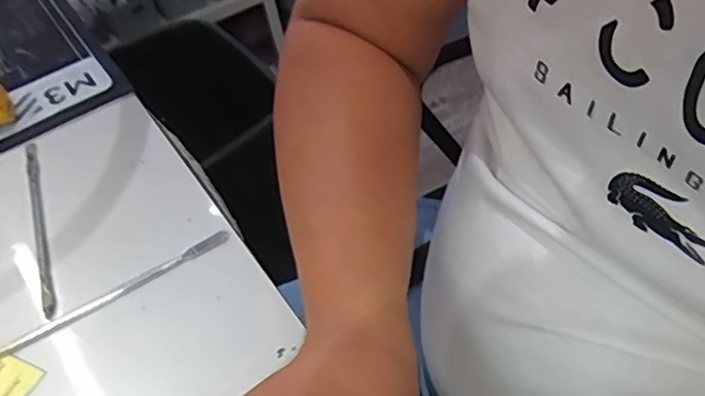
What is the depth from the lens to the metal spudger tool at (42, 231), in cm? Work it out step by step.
Edge pixels: (30, 144), (51, 320)
Physical span across the view ≈ 11.0 cm
Apparent span = sqrt((51 - 30)^2 + (320 - 144)^2) = 177 px
Focal length ≈ 600 px
Distance from the camera = focal length * physical span / apparent span = 600 * 11.0 / 177 = 37.3 cm
